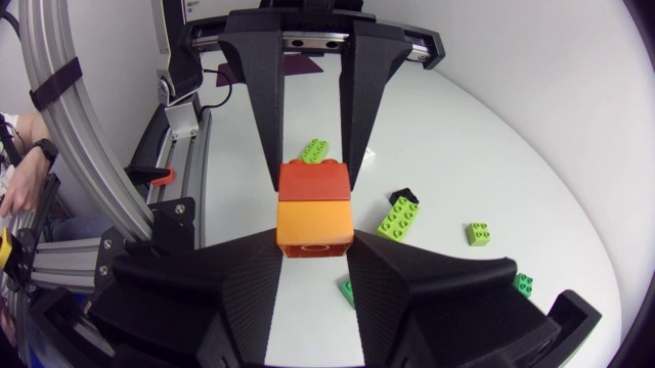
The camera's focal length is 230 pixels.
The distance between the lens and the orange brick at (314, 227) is 10.1 cm.
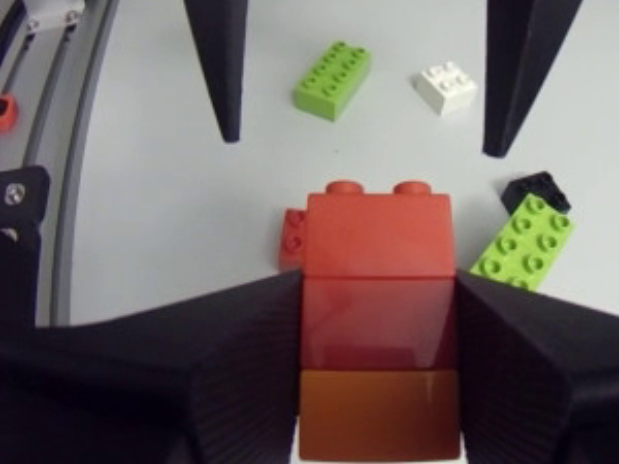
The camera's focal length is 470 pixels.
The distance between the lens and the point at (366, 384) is 9.2 cm.
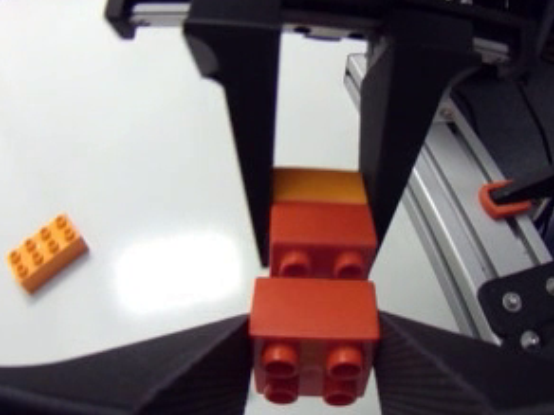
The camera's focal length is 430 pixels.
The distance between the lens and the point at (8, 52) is 52.2 cm.
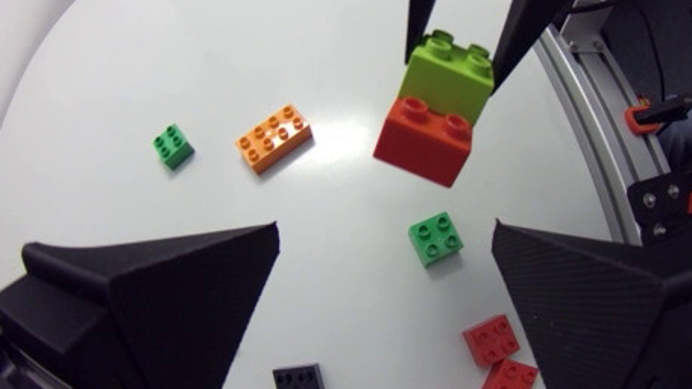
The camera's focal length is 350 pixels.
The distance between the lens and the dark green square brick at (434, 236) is 25.0 cm.
